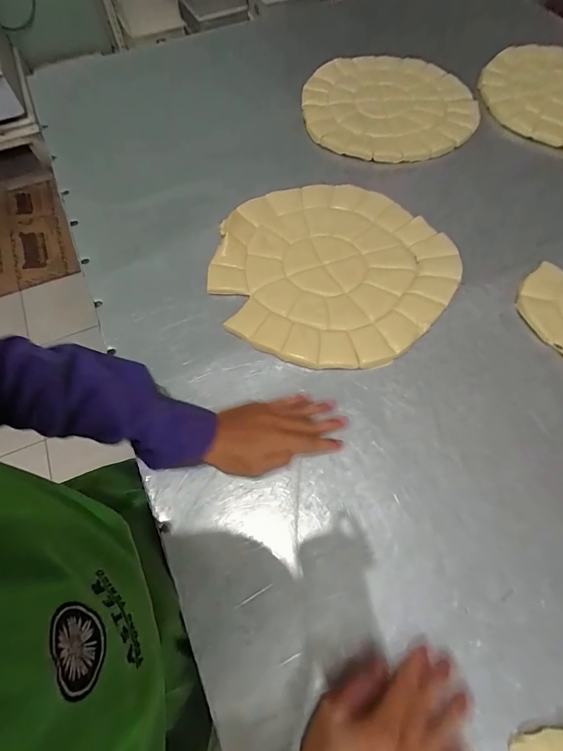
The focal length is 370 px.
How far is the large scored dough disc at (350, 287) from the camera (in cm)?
50.5
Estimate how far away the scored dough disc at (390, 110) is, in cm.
65.4
